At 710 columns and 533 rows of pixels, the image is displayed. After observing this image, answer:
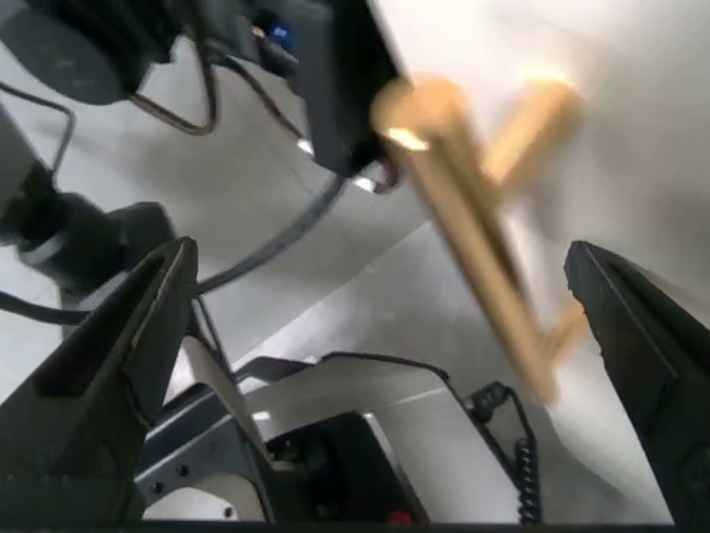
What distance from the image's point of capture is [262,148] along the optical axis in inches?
27.04

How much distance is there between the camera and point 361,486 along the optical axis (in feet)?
1.677

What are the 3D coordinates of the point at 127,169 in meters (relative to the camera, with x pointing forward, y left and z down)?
(0.643, 0.305, -0.130)

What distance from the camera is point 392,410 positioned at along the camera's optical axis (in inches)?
21.17

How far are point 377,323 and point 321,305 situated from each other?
137 millimetres

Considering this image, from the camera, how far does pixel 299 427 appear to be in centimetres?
57.5

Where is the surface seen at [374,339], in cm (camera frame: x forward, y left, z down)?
(87.5, -3.5, 13.2)

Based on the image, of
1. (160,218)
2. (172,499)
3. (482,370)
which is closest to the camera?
(172,499)

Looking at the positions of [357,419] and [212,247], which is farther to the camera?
[212,247]

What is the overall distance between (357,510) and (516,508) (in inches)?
6.37

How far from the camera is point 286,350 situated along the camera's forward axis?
979mm

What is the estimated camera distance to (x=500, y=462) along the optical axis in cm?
46.5

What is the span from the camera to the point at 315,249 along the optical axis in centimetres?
85.9

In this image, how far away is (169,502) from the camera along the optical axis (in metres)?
0.352

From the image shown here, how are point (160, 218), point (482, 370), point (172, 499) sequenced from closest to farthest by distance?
point (172, 499), point (160, 218), point (482, 370)

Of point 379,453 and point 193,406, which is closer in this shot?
point 193,406

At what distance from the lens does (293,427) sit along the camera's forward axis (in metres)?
0.579

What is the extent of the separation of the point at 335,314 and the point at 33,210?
0.617 meters

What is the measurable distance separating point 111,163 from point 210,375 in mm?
399

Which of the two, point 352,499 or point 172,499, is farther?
point 352,499

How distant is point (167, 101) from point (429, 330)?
53.3 cm

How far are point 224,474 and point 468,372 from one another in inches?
19.60

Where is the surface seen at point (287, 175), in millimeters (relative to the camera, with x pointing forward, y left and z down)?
(734, 103, -138)
